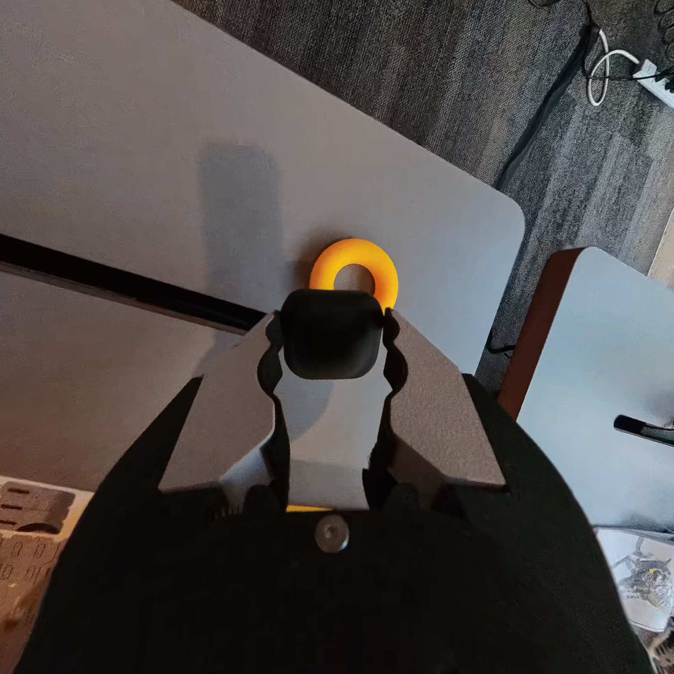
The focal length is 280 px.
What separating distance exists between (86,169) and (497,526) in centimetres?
25.3

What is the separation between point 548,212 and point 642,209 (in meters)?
0.551

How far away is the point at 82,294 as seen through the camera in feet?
0.579

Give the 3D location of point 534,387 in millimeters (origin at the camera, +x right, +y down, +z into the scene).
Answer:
(210, 54, 300)

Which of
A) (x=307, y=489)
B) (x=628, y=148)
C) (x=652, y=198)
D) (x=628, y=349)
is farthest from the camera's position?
(x=652, y=198)

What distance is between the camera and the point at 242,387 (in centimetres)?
8.8

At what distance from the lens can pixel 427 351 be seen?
0.103 metres

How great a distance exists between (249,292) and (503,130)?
50.51 inches

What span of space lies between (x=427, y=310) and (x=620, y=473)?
0.362 meters

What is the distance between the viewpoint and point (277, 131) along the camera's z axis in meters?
0.194

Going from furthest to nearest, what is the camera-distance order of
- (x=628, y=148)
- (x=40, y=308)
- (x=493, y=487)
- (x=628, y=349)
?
(x=628, y=148) → (x=628, y=349) → (x=40, y=308) → (x=493, y=487)

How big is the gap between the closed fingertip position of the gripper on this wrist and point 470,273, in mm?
161

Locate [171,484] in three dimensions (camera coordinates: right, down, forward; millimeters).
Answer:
(-36, 32, 62)

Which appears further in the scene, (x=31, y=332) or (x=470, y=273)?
(x=470, y=273)

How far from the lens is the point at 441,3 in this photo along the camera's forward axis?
90.5 cm

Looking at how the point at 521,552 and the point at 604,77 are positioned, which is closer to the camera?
the point at 521,552

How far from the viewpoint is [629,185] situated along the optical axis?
48.37 inches

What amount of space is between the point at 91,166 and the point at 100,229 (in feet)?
0.118

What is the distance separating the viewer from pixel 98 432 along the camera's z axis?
189 millimetres

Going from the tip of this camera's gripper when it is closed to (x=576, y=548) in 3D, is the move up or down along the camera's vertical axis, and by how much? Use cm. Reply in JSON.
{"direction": "down", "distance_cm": 5.2}

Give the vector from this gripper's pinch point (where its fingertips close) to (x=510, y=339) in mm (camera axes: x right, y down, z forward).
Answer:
(735, 24, 1040)

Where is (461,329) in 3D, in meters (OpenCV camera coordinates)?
(0.113, -0.007, 0.257)

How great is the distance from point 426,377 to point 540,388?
0.941ft

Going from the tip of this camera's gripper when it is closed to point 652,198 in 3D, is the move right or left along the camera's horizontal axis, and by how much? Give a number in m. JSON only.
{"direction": "right", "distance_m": 1.422}

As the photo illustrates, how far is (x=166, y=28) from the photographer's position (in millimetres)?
169

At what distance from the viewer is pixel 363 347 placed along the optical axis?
0.137 m

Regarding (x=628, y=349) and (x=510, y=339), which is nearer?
(x=628, y=349)
